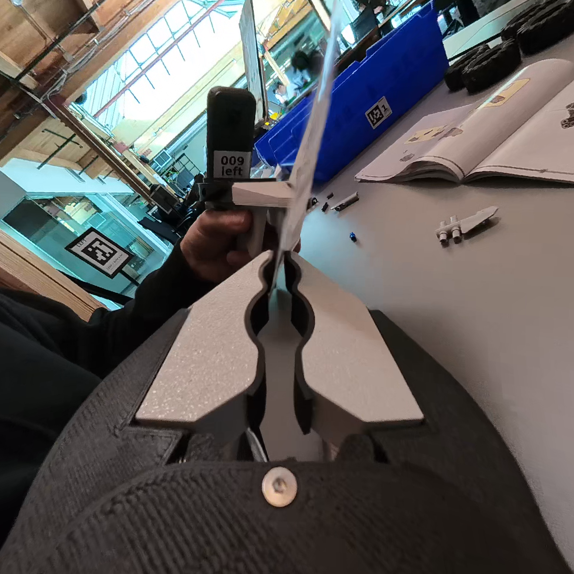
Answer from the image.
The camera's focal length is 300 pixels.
How far is the point at (x=173, y=351) located from the point at (x=458, y=54)?
1: 137.4 cm
2: 71.3 cm
2
What depth does the camera see the point at (x=235, y=361) at?
1: 3.9 cm
2: 7.7 cm
2
How far apart, point to point, are the point at (x=300, y=366) and the point at (x=553, y=286)?
1: 14.1 cm
2: 7.3 cm
1
Could you estimate how far the point at (x=66, y=333) is from the camera?
1: 34.3 cm
2: 134.8 cm
3: 68.0 cm
1
